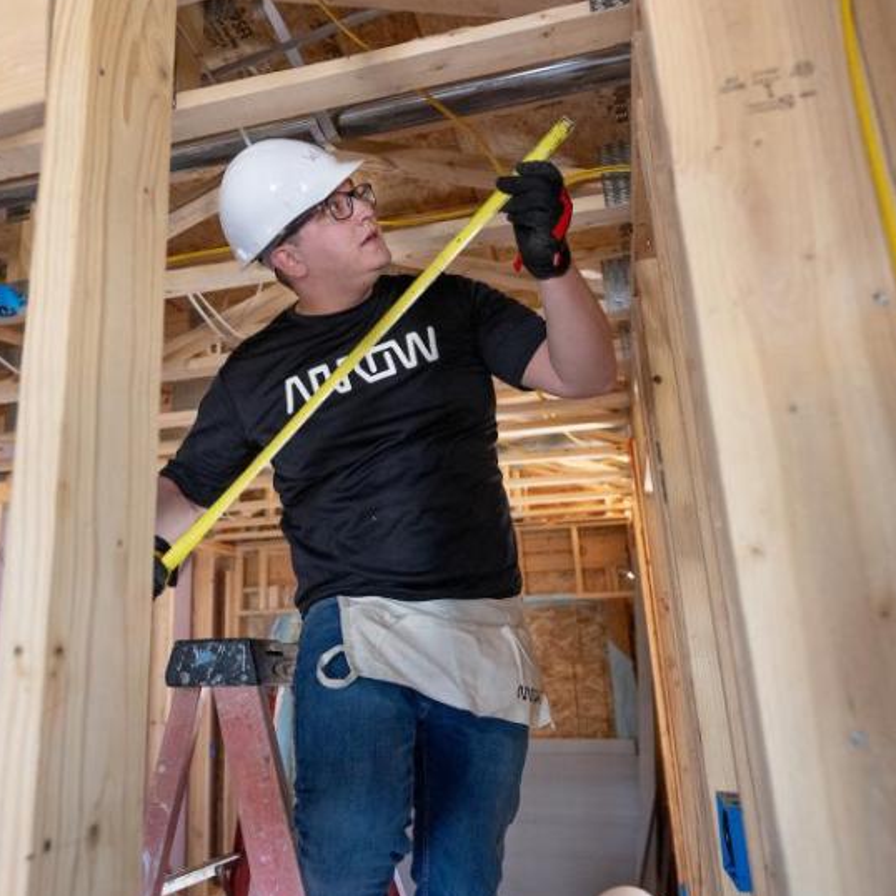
Question: Range to the white hard hat at (273, 190) (feet)? Round it.
Answer: 6 feet

Question: what is distance between pixel (12, 52) and the white hard hat at (273, 190)
(Unit: feet) Round it.
Answer: 3 feet

Question: When you look at this photo, can you tell me which of the two, the wooden beam at (398, 69) or pixel (856, 283), is positioned farther away from the camera that took it?
Answer: the wooden beam at (398, 69)

